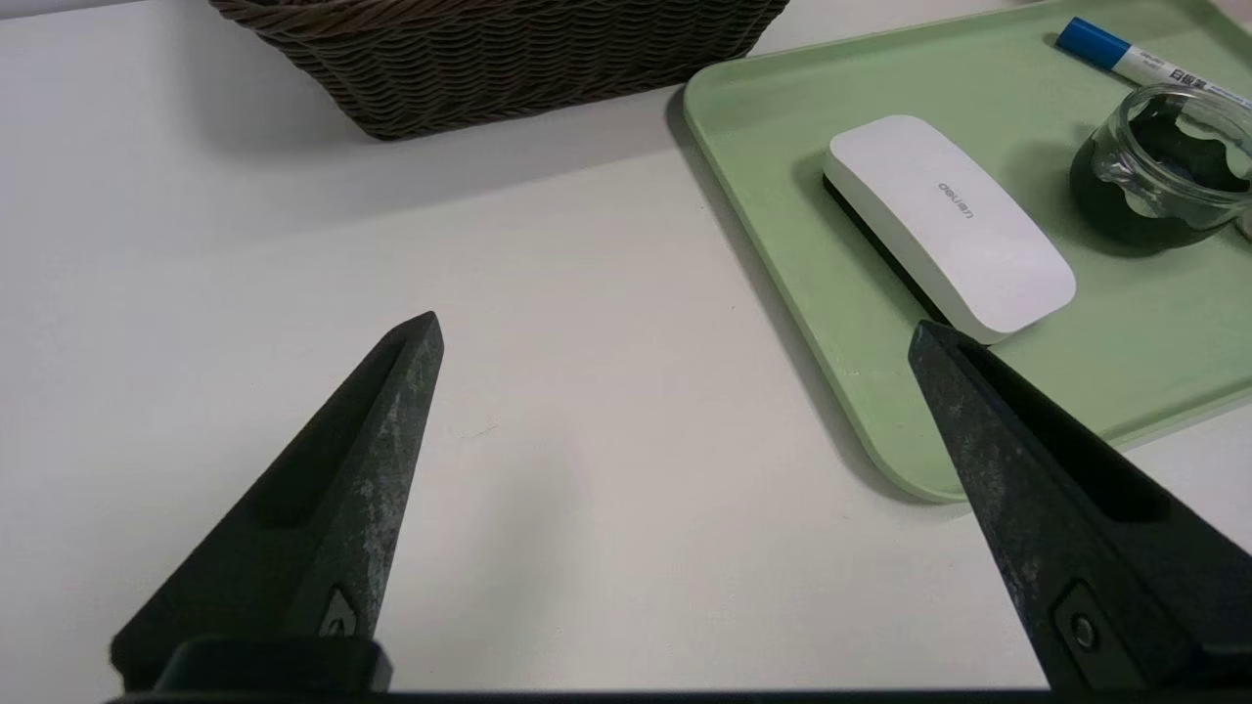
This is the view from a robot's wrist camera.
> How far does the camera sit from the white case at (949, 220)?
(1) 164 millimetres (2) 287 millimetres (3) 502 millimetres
(2)
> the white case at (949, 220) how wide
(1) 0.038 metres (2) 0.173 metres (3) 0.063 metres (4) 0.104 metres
(3)
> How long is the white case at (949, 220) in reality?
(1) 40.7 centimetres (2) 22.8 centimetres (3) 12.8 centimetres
(3)
